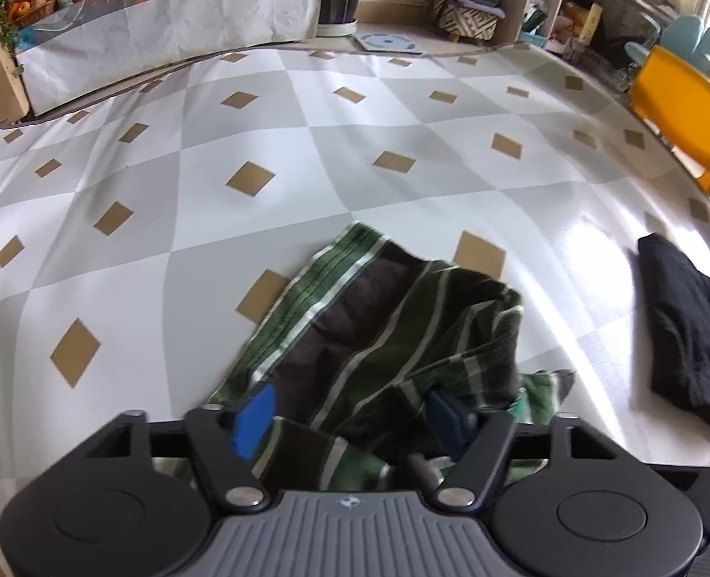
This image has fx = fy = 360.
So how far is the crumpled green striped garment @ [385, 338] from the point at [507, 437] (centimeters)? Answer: Roughly 16.2 cm
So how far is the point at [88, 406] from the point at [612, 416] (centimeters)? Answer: Roughly 40.2 cm
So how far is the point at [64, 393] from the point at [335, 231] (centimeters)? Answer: Roughly 26.0 cm
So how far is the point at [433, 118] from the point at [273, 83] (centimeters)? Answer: Roughly 25.6 cm
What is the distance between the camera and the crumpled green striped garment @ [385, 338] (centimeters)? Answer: Roughly 24.2 cm
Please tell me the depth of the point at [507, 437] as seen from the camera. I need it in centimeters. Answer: Roughly 8.1 cm
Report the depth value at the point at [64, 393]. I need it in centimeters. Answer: Roughly 19.7 cm
